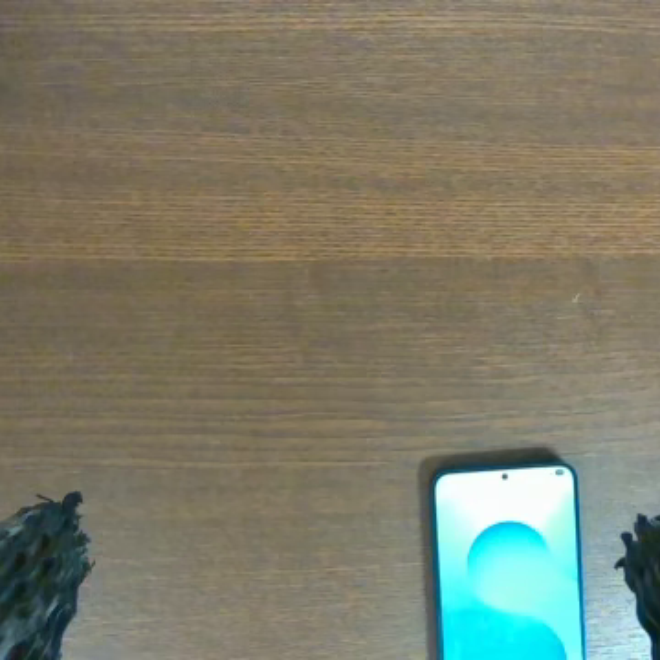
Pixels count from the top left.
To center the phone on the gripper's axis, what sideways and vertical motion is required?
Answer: right: 0.071m and down: 0.163m
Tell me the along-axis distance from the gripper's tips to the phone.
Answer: 0.148m
